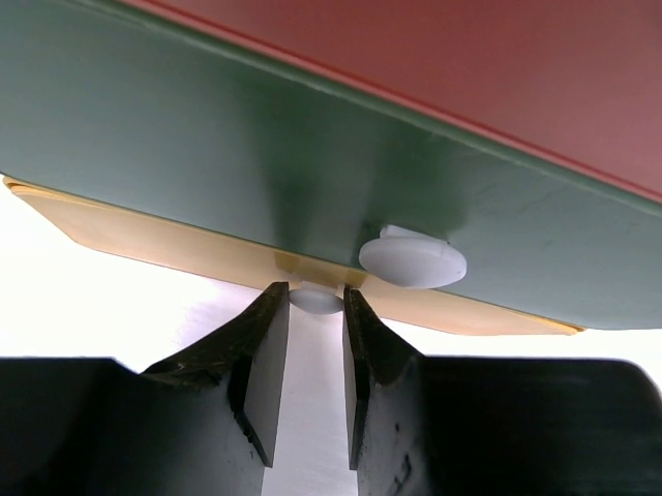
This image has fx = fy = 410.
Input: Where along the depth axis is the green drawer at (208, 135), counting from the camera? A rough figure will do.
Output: Around 7 cm
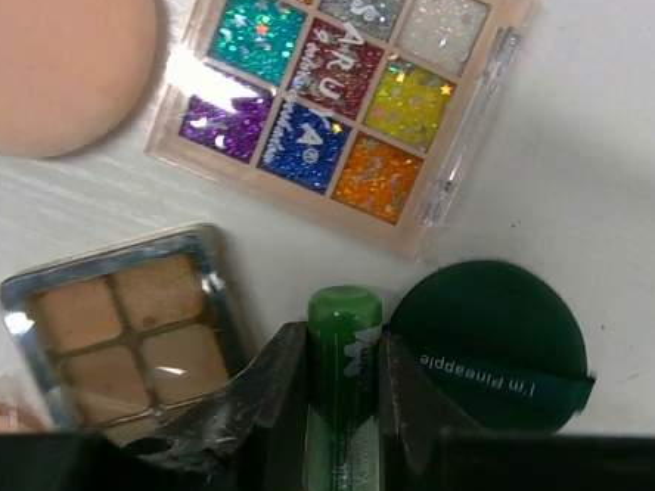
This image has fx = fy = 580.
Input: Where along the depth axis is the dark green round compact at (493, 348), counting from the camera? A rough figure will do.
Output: Around 15 cm
